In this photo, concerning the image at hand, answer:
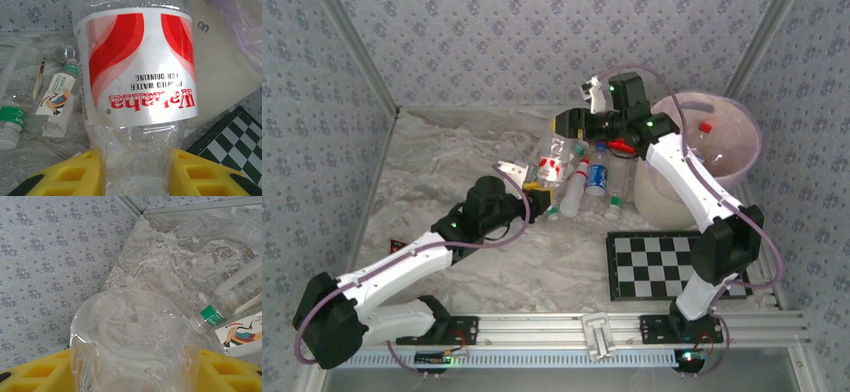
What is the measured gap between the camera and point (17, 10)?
1.413 ft

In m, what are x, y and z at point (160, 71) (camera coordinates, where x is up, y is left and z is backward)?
(0.011, -0.011, -0.066)

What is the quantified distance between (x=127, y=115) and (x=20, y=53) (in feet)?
1.436

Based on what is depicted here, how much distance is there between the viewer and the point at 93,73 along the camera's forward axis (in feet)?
0.228

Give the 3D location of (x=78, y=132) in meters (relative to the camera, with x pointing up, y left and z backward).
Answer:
(-0.068, 0.109, -0.320)

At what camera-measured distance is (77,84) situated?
0.335 m

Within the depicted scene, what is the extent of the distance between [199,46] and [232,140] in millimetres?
274

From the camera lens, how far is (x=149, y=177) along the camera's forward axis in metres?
0.073

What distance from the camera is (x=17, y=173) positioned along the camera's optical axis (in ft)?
0.803

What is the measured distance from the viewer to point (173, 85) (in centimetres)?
6.8

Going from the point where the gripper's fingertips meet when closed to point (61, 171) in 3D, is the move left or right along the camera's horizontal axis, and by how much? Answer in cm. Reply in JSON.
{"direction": "left", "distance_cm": 3.2}

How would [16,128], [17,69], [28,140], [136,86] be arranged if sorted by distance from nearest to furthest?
[136,86] < [16,128] < [28,140] < [17,69]

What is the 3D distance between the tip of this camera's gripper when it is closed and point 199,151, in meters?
0.297

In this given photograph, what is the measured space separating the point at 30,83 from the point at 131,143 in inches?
14.48

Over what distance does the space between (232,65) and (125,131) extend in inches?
9.97

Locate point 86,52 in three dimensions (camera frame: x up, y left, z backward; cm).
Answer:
(2.1, 2.1, -7.1)

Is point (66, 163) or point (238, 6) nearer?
point (66, 163)

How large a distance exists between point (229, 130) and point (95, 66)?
0.455 meters

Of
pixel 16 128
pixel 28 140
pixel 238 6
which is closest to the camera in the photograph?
pixel 238 6

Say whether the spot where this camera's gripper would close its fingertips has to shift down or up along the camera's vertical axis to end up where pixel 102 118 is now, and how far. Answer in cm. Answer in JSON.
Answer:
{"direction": "up", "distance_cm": 2.6}

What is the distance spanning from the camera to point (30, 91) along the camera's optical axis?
0.340m

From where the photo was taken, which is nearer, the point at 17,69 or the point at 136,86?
the point at 136,86

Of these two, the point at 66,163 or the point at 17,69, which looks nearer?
the point at 66,163

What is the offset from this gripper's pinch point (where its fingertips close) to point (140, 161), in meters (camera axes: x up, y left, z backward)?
(0.006, -0.002, 0.021)

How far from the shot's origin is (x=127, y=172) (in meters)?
0.073

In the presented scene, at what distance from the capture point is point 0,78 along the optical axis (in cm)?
32.7

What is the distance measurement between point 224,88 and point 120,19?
278 mm
